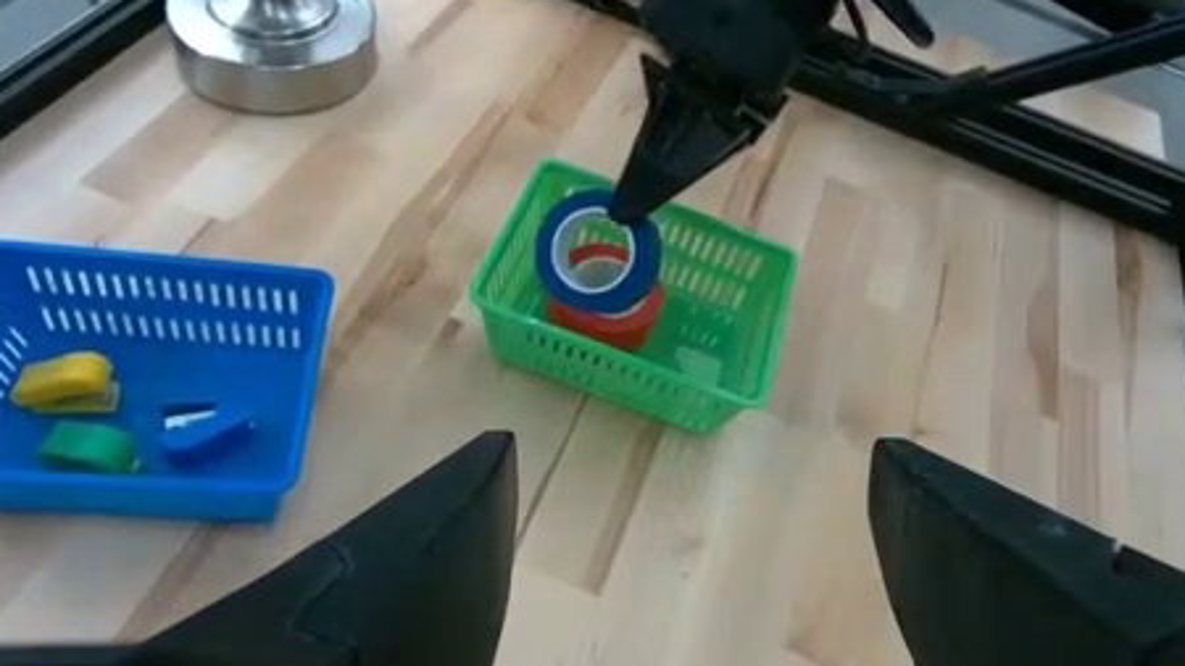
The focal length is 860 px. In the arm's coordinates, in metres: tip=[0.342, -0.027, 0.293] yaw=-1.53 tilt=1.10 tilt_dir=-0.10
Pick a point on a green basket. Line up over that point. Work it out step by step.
Green basket: pixel (707, 356)
Spot straight below the gripper: below the image
Error right in the image ~ 0.124 m
Error up in the image ~ 0.279 m
Image right, in the arm's axes = (cos(yaw), sin(yaw)) = (cos(-1.53), sin(-1.53)) = (0.041, -0.999)
Image up, in the arm's axes = (-sin(yaw), cos(yaw)) = (0.999, 0.041)
Move = error right * image right + error up * image up = 0.124 * (0.041, -0.999) + 0.279 * (0.999, 0.041) = (0.284, -0.112) m
Goal = tip + move = (0.342, -0.027) + (0.284, -0.112) = (0.626, -0.139) m
Distance to move = sqrt(0.284**2 + (-0.112)**2) = 0.305 m
Lined up before the move (within 0.02 m)? 0.305 >= 0.02, so no
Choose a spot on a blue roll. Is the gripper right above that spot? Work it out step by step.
Blue roll: pixel (599, 259)
Spot straight below the gripper: below the image
Error right in the image ~ 0.045 m
Error up in the image ~ 0.302 m
Image right, in the arm's axes = (cos(yaw), sin(yaw)) = (cos(-1.53), sin(-1.53)) = (0.041, -0.999)
Image up, in the arm's axes = (-sin(yaw), cos(yaw)) = (0.999, 0.041)
Move = error right * image right + error up * image up = 0.045 * (0.041, -0.999) + 0.302 * (0.999, 0.041) = (0.304, -0.033) m
Goal = tip + move = (0.342, -0.027) + (0.304, -0.033) = (0.646, -0.060) m
Distance to move = sqrt(0.304**2 + (-0.033)**2) = 0.306 m
Lined up (within 0.02 m)? 0.306 >= 0.02, so no
